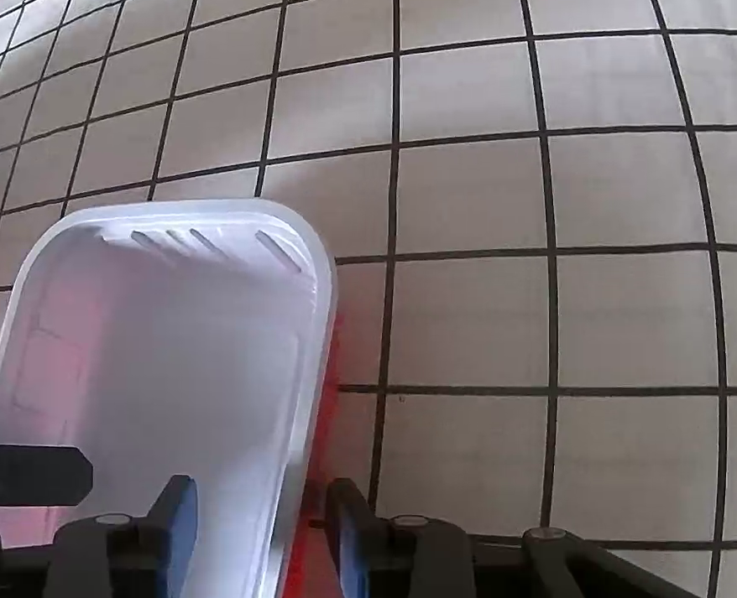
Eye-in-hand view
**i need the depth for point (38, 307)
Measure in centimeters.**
It's about 17.2 cm away.

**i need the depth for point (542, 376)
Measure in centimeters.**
It's about 16.8 cm away.

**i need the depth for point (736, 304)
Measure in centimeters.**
It's about 15.5 cm away.

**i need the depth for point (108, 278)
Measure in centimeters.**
It's about 18.5 cm away.

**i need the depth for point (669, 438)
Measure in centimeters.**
It's about 15.2 cm away.

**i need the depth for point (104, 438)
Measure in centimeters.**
It's about 18.0 cm away.

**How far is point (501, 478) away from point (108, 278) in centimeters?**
Approximately 13.1 cm.

